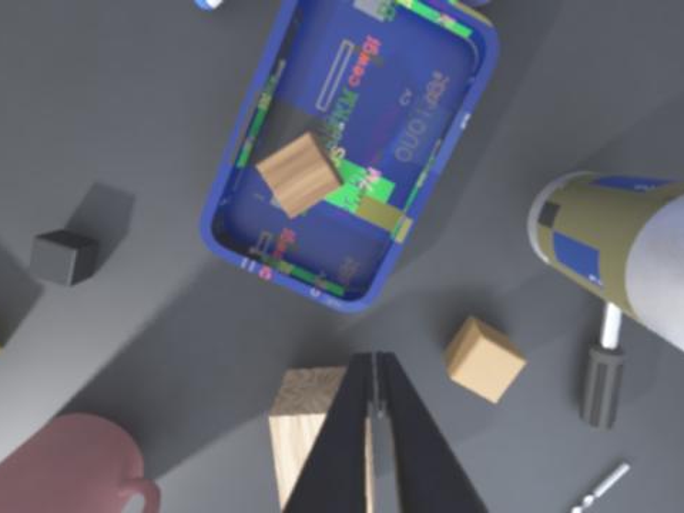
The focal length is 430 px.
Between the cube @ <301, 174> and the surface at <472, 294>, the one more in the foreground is the cube @ <301, 174>.
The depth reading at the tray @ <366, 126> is 26.0 centimeters.
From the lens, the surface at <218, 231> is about 26.9 centimeters away.
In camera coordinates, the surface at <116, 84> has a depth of 26.8 centimeters.
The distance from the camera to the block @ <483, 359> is 25.8 centimeters.
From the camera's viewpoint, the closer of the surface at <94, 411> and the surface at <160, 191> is the surface at <160, 191>.
